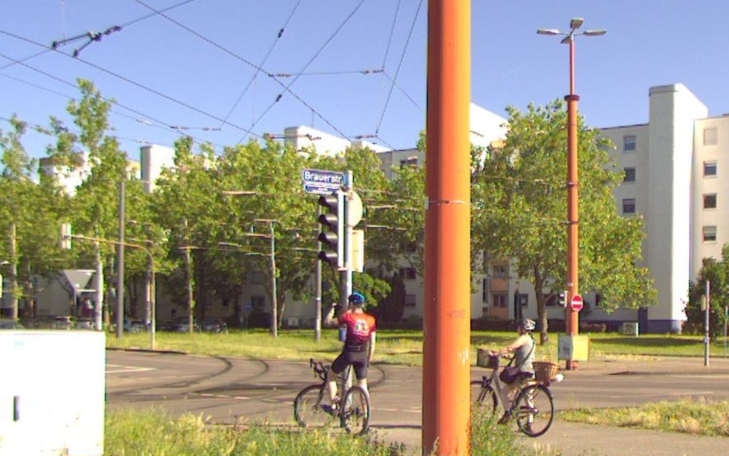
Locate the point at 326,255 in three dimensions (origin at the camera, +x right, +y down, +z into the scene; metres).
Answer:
(-0.55, 0.42, 13.09)

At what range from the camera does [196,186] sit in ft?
204

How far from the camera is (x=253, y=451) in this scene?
7869mm

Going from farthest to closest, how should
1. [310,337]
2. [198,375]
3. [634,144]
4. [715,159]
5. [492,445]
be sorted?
[634,144] > [715,159] > [310,337] > [198,375] > [492,445]

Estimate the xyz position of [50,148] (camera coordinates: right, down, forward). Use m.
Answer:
(-16.03, -3.80, 47.09)

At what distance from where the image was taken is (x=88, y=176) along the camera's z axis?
160 ft

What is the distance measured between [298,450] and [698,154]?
231 ft

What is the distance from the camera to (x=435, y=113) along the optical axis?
7732mm

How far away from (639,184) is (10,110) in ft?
163

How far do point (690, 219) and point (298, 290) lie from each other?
3546cm

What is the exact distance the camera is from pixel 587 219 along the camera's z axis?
53.8 meters

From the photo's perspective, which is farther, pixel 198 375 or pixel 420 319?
pixel 198 375

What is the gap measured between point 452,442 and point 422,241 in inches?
69.8

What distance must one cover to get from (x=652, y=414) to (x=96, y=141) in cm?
4164

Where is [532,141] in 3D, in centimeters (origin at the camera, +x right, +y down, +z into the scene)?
(1122, -550, 5502)

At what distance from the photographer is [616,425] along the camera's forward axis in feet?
38.6

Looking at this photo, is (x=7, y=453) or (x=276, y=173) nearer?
(x=7, y=453)

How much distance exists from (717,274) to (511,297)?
23572mm

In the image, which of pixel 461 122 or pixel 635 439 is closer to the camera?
pixel 461 122

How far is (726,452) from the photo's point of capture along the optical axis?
9.16 m

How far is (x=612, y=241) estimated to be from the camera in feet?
181

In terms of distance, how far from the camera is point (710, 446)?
9.53 meters

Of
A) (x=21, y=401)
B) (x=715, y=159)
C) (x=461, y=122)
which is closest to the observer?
(x=21, y=401)
